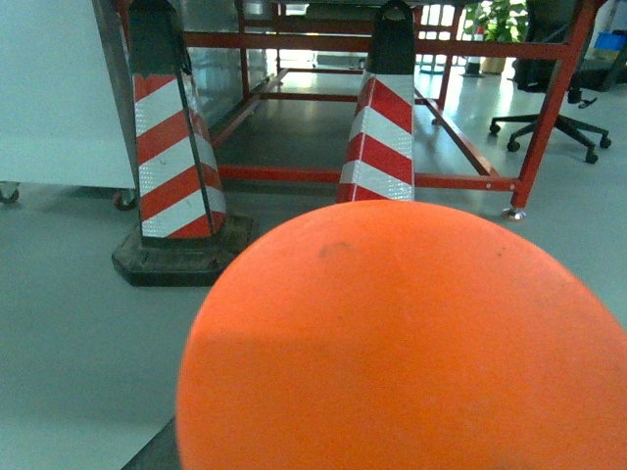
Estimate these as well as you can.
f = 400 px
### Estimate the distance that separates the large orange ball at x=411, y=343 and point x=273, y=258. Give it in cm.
3.8 centimeters

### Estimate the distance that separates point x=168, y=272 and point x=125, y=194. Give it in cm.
54.6 centimeters

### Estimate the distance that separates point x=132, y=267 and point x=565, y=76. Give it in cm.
133.8 centimeters

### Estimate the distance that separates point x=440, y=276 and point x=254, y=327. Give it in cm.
3.9 centimeters

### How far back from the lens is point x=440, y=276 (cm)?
8.2 centimeters

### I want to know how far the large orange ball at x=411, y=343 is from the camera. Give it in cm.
7.0 centimeters

